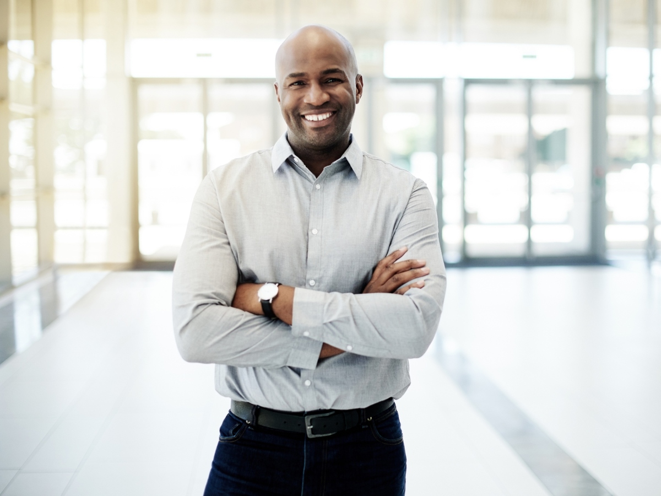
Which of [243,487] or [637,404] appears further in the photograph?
[637,404]

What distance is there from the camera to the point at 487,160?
9.81 metres

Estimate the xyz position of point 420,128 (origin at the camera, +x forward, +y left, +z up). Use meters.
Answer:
(9.72, -1.36, 1.80)

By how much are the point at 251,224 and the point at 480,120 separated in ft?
29.0

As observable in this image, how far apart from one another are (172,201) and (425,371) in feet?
19.9

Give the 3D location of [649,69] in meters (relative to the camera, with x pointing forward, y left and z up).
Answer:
(9.92, -4.91, 2.75)

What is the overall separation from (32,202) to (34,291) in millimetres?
893

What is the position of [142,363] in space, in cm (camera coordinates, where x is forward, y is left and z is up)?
(470, 137, -84)

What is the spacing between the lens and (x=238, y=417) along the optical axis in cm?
142

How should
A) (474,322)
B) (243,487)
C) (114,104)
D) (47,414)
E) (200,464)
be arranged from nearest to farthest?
(243,487) → (200,464) → (47,414) → (474,322) → (114,104)

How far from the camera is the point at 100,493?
2.80 metres

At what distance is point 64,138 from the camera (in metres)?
6.41

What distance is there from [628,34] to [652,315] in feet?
18.1

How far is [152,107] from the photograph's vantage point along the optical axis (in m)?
9.44

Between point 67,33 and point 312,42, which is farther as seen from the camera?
point 67,33

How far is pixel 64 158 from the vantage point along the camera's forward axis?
6488 millimetres

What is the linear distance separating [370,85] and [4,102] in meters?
5.33

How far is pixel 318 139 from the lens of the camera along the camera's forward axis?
147 centimetres

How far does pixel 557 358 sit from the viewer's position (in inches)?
190

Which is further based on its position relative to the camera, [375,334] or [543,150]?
[543,150]

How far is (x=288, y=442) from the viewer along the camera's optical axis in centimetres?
138

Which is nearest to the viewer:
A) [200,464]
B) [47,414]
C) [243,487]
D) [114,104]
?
[243,487]

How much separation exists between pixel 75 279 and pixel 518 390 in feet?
15.1
